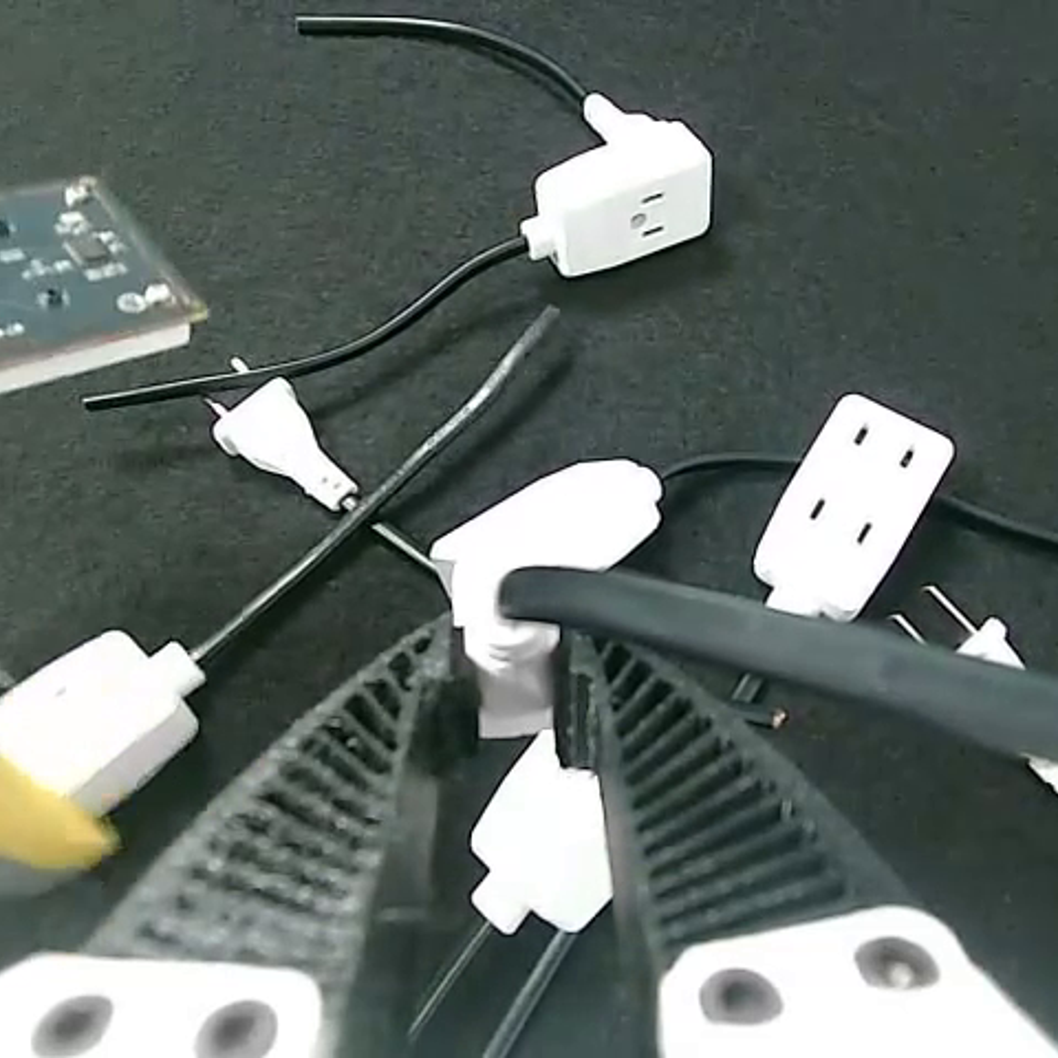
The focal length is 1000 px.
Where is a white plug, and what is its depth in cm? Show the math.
Location: (627, 199)
Edge pixels: (543, 172), (708, 227)
Size in pixels = √((708 − 543)² + (227 − 172)²) = 174 px
Real size ≈ 5.2 cm
Distance from the camera = focal length × real size / size in pixels = 1000 × 5.2 / 174 = 29.9 cm
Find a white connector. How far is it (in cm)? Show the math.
Location: (98, 717)
Edge pixels: (59, 659), (151, 774)
Size in pixels = √((151 − 59)² + (774 − 659)²) = 147 px
Real size ≈ 3.3 cm
Distance from the camera = focal length × real size / size in pixels = 1000 × 3.3 / 147 = 22.4 cm
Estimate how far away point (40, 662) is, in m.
0.25
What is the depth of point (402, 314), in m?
0.29
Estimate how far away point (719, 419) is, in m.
0.27
